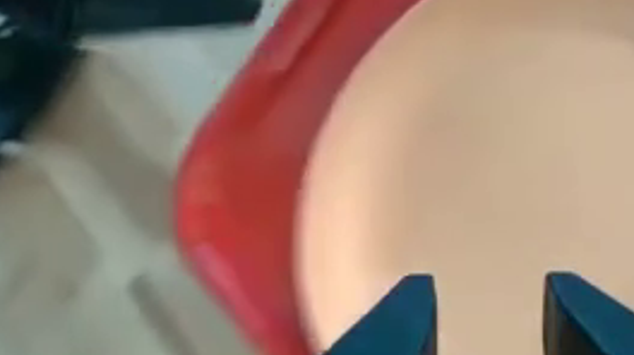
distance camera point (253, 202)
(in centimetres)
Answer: 48.9 centimetres
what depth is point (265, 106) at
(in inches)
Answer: 19.9 inches
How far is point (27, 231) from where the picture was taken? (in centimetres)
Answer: 62.9 centimetres
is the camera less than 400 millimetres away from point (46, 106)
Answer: no
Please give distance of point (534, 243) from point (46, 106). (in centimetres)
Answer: 45.8 centimetres
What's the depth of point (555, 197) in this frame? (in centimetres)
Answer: 35.8 centimetres
